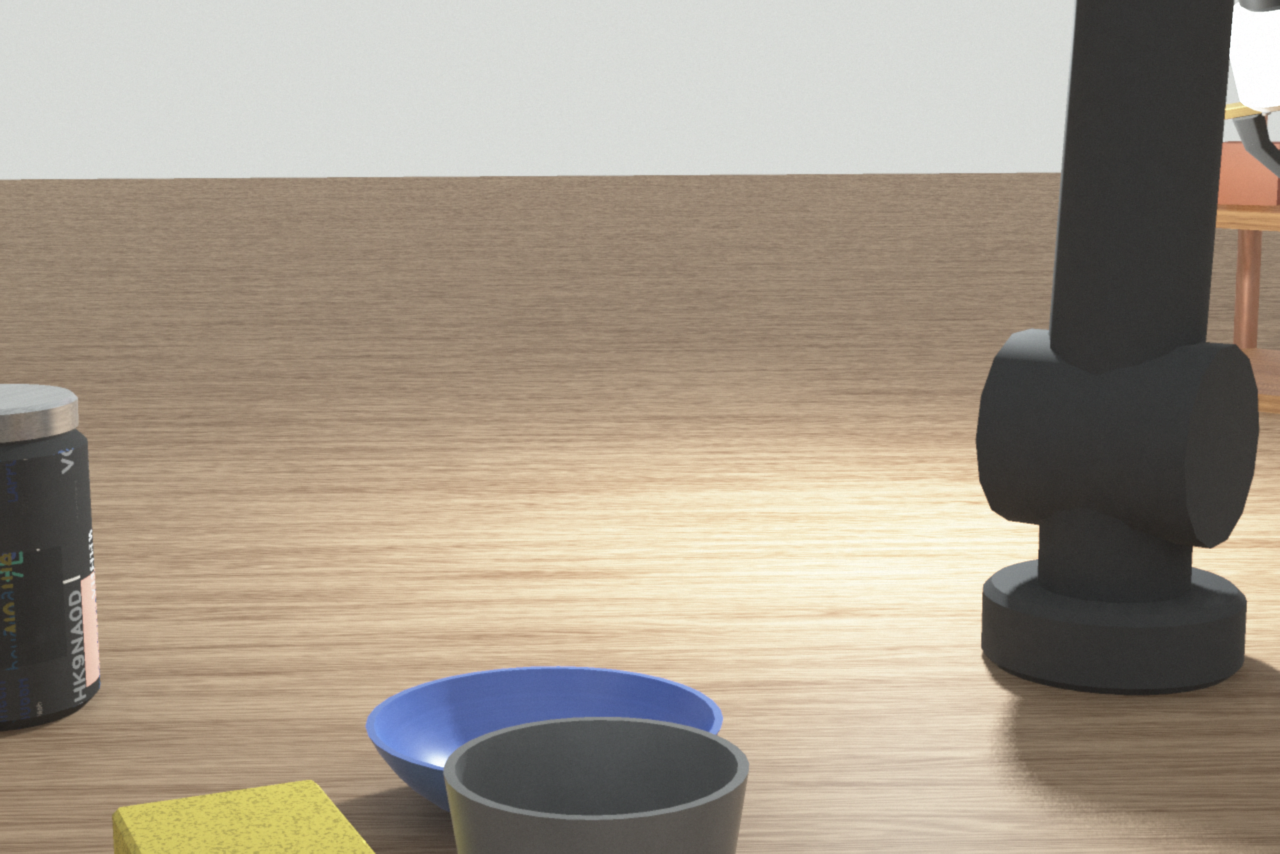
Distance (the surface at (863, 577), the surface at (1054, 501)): 199 mm
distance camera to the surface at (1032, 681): 888 mm
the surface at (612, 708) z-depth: 789 mm
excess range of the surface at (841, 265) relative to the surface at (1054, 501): 1862 mm
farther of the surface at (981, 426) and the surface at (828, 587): the surface at (828, 587)
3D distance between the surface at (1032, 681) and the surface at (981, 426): 113 mm
